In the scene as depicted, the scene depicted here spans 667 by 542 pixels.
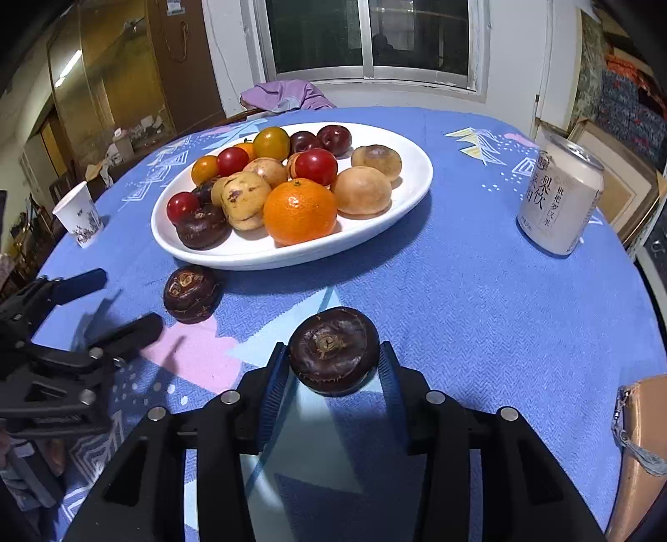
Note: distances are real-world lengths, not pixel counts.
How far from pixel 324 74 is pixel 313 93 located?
420 mm

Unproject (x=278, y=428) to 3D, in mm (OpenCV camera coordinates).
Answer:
(-27, 69, 108)

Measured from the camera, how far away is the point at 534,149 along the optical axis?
289mm

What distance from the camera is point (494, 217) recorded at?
19.4 cm

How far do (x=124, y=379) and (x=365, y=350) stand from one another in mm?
164

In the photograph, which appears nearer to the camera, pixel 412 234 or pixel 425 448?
pixel 425 448

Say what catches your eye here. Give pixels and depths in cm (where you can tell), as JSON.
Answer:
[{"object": "table", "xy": [480, 313], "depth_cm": 13.7}, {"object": "dark water chestnut", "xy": [334, 350]}, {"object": "white plate", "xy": [417, 184]}]

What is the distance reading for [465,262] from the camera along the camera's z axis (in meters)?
0.164

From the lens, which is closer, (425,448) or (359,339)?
(425,448)

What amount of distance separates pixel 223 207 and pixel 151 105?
1539mm

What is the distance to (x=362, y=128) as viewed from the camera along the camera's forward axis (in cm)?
26.3

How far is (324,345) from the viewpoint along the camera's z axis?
0.370 ft

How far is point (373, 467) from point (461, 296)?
110 mm

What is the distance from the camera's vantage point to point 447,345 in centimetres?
12.7

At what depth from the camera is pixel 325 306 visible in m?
0.151

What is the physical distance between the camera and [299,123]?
0.379 metres

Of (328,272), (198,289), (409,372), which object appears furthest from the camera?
(328,272)

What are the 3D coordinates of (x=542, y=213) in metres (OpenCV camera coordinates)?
(0.162, -0.056, 0.146)
